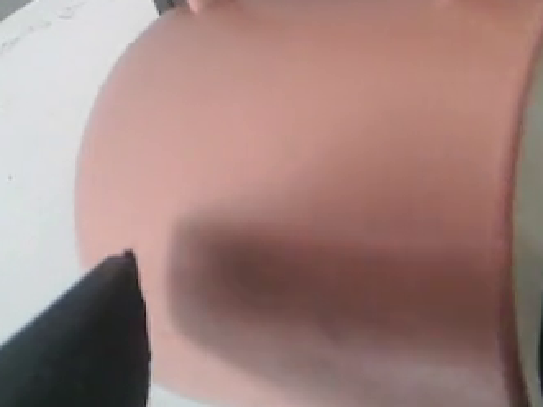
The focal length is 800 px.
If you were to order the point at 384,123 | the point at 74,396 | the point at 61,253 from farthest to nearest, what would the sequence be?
the point at 61,253 → the point at 384,123 → the point at 74,396

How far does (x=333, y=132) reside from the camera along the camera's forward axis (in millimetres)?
117

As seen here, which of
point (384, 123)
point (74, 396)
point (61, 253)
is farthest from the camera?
point (61, 253)

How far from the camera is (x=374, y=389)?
4.61 inches

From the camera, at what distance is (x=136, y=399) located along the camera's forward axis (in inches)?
4.47

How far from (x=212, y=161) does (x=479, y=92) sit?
1.75 inches

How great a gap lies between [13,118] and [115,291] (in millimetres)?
449

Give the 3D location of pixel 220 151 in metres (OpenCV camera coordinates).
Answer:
(-0.008, -0.008, 0.129)

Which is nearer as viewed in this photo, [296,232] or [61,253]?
[296,232]

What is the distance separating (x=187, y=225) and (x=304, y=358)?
0.027 metres

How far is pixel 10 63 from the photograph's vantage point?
56.2 cm

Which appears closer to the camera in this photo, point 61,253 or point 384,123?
point 384,123

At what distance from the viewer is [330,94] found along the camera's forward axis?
4.73 inches

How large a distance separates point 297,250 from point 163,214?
0.089 feet

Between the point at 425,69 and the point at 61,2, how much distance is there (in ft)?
1.740

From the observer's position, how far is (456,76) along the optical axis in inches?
4.33

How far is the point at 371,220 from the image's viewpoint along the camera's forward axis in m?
0.112

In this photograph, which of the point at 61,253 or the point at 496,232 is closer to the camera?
the point at 496,232

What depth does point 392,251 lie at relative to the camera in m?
0.110

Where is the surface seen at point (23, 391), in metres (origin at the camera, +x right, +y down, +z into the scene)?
(-0.024, 0.018, 0.084)

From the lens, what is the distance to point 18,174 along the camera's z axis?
493mm

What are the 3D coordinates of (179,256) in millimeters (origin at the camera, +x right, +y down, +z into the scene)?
(-14, 8, 132)

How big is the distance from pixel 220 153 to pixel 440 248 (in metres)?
0.040
